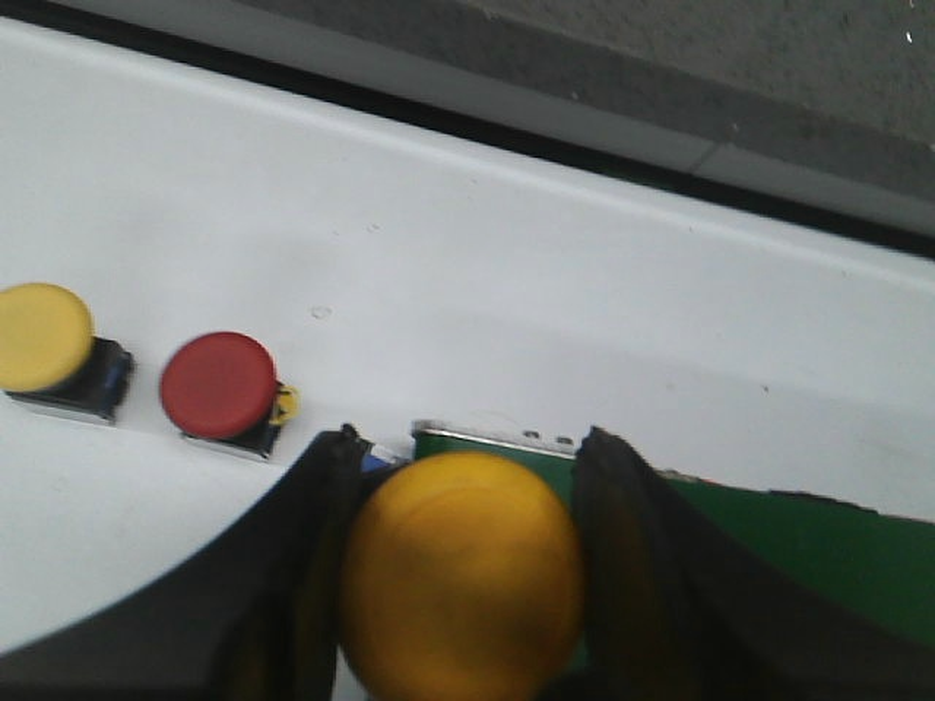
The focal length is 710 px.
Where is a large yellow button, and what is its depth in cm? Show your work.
Pixel: (47, 327)
Edges: (46, 284), (46, 387)
Size in the image = 387 - 284 = 103 px
Physical size ~ 3.5 cm
Distance = focal length * physical size / size in the image = 710 * 3.5 / 103 = 24.1 cm
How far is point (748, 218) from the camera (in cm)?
41.7
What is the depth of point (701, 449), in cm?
35.9
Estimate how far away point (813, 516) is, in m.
0.284
